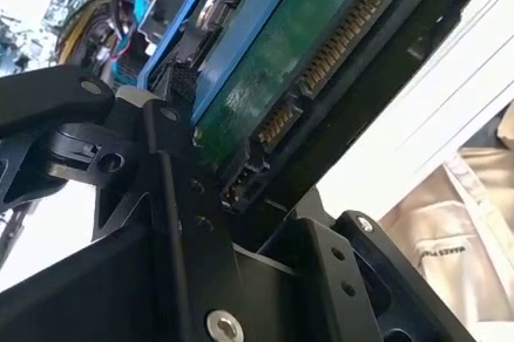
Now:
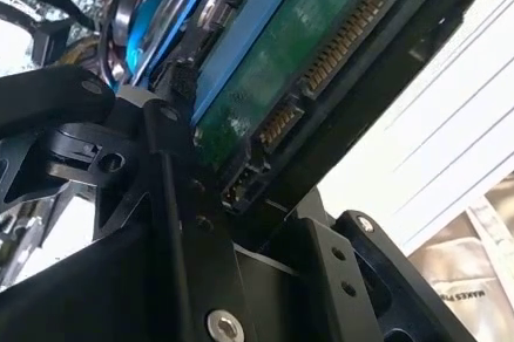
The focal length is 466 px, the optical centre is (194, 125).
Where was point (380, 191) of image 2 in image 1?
[364, 147]
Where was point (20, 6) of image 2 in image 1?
out of view
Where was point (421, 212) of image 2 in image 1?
[402, 167]
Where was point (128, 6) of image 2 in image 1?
out of view
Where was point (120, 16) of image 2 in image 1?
out of view
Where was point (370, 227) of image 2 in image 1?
on the gripper
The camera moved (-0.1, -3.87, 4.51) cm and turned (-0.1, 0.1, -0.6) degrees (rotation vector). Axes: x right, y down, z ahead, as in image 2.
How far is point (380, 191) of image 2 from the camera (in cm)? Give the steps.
In image 1: (364, 147)
Lens distortion: small
Corrected for the turn = (364, 147) rotated by (0.1, -0.1, 0.6) degrees = (363, 148)
Disparity in y = 148 - 191 = -43 px
Pixels from centre = 148 - 125 = 23 px
Depth = (focal length · move down - pixels from centre · move ahead) / disparity = (466 · (-3.87) - 23 · 4.51) / (-43) = (-1803.42 - 103.73) / (-43) = -1907.15 / (-43) = 44.4 cm
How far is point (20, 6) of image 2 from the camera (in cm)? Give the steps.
In image 1: out of view, so can't triangulate
Depth ≈ 31.9 cm
